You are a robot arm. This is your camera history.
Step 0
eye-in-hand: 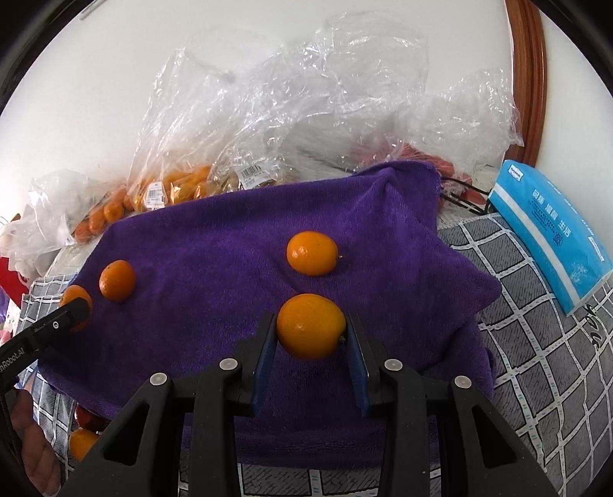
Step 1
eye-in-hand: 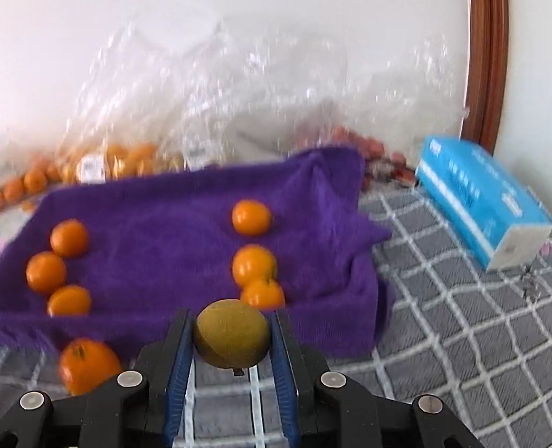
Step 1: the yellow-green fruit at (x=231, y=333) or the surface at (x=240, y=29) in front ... the yellow-green fruit at (x=231, y=333)
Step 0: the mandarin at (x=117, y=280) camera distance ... 159 mm
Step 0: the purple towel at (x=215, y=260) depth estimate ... 197 mm
